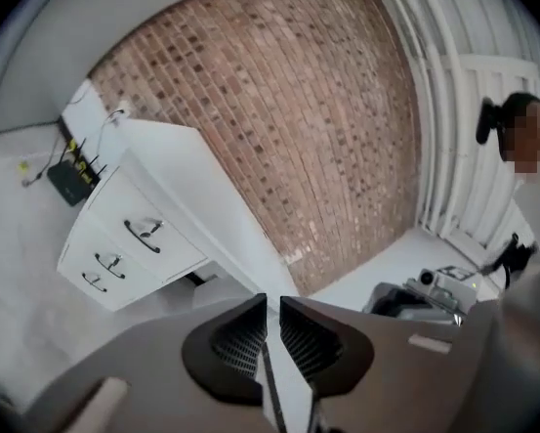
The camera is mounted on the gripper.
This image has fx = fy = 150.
What depth does the camera see the spot at pixel [207, 271] at? Roughly is fine. Tell me briefly.
1.07 m, roughly.
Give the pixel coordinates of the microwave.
I can't see the microwave here.
